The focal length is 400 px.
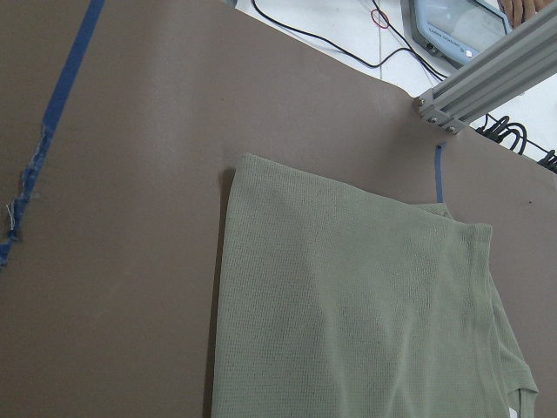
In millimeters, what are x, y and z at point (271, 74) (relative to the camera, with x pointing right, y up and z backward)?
(-7, 138, -409)

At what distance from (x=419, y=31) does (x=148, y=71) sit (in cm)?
58.7

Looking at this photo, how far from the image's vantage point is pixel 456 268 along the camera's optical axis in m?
0.443

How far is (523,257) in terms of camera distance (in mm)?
516

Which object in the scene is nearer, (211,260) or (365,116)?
(211,260)

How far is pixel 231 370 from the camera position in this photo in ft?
0.954

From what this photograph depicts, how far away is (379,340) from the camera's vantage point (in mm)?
359

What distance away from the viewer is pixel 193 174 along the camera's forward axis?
33.1 centimetres

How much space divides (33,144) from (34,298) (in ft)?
0.346

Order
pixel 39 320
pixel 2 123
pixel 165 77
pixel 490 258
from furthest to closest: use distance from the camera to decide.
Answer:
pixel 490 258, pixel 165 77, pixel 2 123, pixel 39 320

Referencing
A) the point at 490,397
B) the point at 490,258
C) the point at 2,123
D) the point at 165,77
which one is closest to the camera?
the point at 2,123

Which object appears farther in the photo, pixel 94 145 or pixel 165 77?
pixel 165 77

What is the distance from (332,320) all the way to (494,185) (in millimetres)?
336

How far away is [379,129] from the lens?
18.19 inches

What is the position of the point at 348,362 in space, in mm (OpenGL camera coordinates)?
(58, -126, -334)

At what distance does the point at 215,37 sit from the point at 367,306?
29.1 centimetres

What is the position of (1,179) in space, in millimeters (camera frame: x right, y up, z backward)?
(-181, 20, -262)

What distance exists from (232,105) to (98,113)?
0.117 meters

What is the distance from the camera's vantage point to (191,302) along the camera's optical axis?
29.6 cm

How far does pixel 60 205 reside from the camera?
0.901 ft

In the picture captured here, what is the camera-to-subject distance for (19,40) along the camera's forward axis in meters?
0.298

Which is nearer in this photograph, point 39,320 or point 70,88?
point 39,320

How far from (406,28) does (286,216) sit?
1.923 ft
